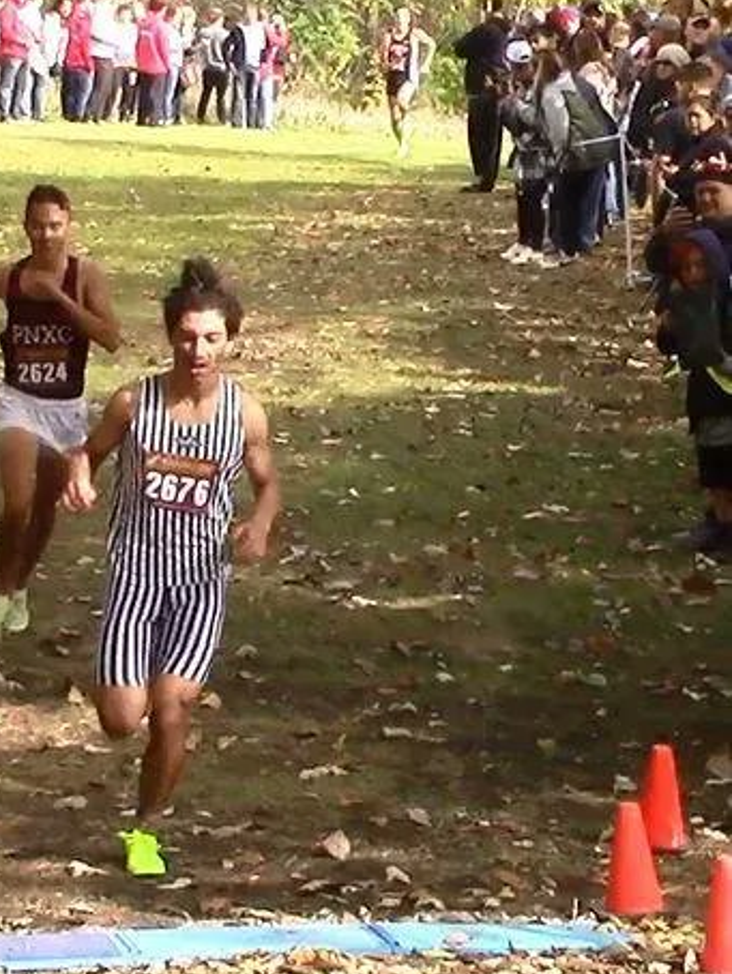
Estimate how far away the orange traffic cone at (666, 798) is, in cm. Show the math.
Opposite edges: (653, 745), (669, 852)
Real span ≈ 32.3 cm
Span in the image = √((669 − 653)² + (852 − 745)²) = 108 px
Focal length ≈ 2770 px
Depth = focal length × real span / span in the image = 2770 × 32.3 / 108 = 828.4 cm
